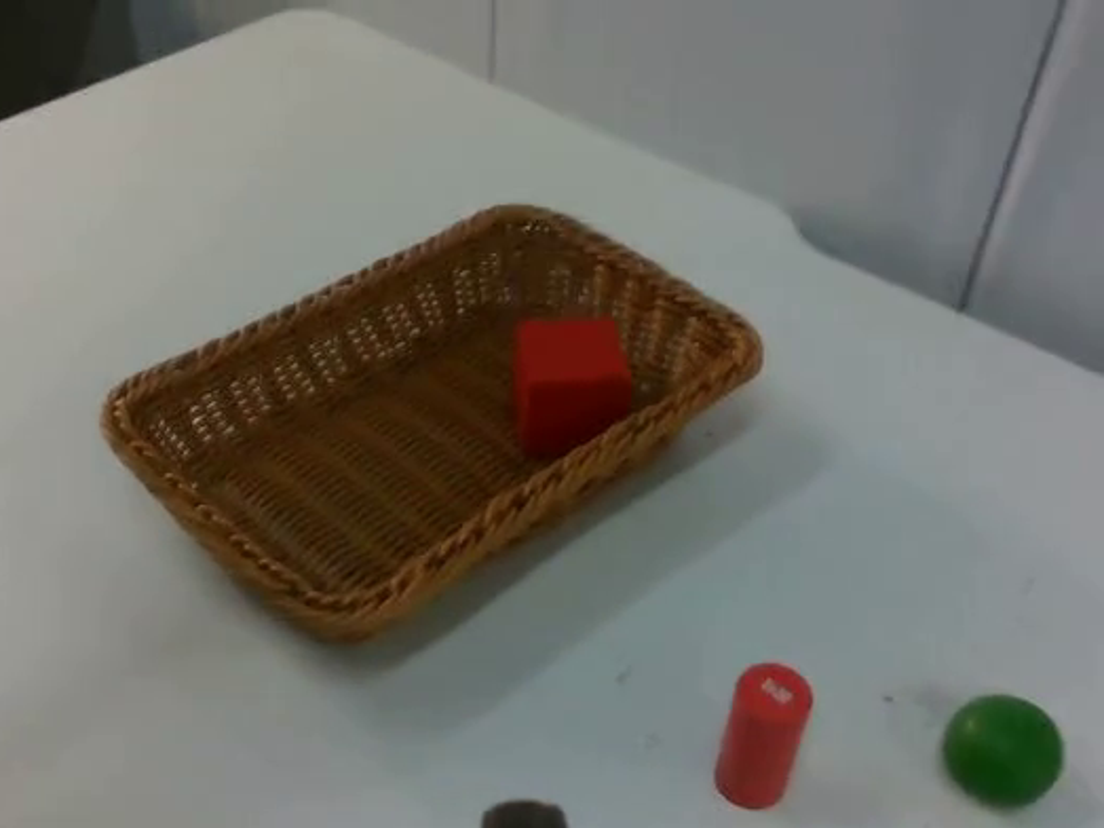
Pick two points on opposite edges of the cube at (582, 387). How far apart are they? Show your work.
True size ≈ 5.6 cm
Endpoints: (513, 390), (631, 385)
Size in the image = √((631 − 513)² + (390 − 385)²) = 118 px
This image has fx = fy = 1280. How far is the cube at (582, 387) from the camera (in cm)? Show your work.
Depth = focal length × true size ÷ size in the image = 1280 × 5.6 ÷ 118 = 60.7 cm
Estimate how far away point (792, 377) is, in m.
0.723
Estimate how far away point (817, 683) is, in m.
0.568
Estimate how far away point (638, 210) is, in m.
0.849
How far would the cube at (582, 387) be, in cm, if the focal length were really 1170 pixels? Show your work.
Depth = focal length × true size ÷ size in the image = 1170 × 5.6 ÷ 118 = 55.5 cm
